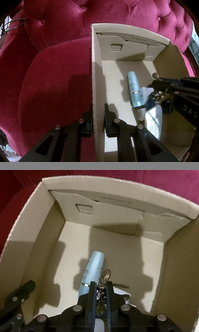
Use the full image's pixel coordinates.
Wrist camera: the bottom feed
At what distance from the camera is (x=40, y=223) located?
0.496 ft

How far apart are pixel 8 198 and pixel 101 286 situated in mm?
463

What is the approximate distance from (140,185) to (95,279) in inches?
5.52

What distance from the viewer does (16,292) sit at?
0.381ft

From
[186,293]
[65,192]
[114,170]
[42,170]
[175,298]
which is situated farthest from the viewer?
[42,170]

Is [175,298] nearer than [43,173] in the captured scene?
Yes

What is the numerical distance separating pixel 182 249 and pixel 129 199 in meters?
0.10

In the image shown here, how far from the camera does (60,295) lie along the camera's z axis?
19.0cm

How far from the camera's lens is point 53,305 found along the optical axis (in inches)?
7.30

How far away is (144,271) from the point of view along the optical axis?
18.9cm

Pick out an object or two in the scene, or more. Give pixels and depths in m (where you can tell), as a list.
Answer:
- open cardboard box (122, 188): 0.117 m
- pale blue bottle (94, 267): 0.178 m
- bronze chain trinket (105, 276)

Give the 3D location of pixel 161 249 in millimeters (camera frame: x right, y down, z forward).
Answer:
(114, -3, 197)

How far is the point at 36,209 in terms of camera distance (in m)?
0.14

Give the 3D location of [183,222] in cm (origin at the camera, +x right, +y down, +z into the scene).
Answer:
(11.3, -3.9, 12.6)

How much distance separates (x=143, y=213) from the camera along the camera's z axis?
144 millimetres

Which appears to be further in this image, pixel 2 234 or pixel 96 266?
pixel 2 234

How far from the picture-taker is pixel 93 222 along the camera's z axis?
210 mm

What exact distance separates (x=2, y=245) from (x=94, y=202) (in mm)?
283
